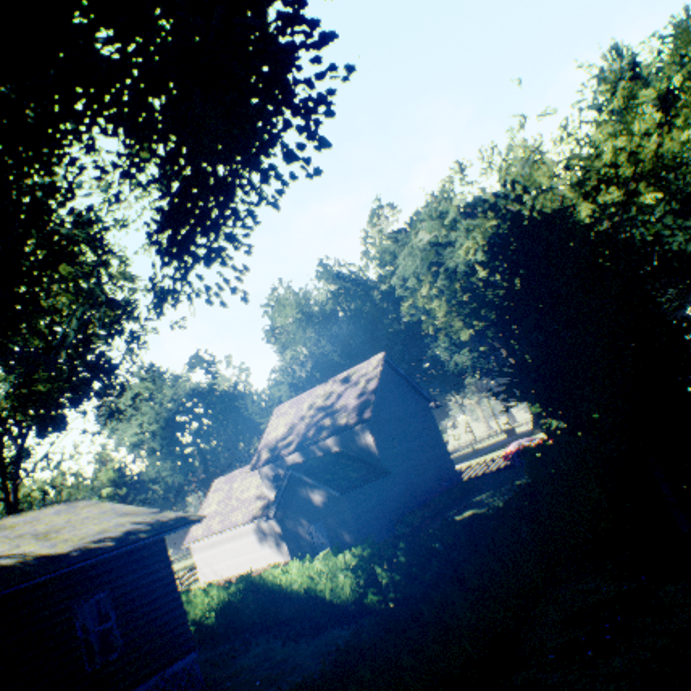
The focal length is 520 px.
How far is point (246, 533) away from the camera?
126 feet

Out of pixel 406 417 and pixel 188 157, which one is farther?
pixel 406 417

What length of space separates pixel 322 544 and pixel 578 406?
21.1 metres

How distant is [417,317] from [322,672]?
231ft

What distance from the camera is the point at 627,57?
2429 inches

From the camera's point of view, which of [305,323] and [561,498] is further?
[305,323]

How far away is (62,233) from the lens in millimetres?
14437

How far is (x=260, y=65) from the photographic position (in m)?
9.65

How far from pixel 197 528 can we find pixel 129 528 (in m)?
31.0

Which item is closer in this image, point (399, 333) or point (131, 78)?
point (131, 78)

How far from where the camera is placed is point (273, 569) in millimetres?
18357

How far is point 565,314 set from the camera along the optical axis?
41.7 feet

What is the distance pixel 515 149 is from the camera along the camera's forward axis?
105ft

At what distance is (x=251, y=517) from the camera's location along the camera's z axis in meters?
38.2

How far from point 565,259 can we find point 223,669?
15.1 m

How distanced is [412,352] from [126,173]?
2655 inches

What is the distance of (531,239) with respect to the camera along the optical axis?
40.9 feet

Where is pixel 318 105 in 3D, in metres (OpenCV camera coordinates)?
(-0.62, -5.29, 11.60)

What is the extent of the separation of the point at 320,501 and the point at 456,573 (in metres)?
19.9

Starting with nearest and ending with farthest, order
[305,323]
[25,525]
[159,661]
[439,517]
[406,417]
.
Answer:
1. [159,661]
2. [25,525]
3. [439,517]
4. [406,417]
5. [305,323]

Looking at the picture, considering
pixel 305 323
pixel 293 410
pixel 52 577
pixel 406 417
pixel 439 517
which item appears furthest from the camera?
pixel 305 323

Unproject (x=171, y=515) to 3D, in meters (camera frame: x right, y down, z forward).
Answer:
(-5.24, 5.15, 15.08)

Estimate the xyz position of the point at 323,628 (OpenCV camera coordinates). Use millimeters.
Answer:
(-693, 8771, 15691)
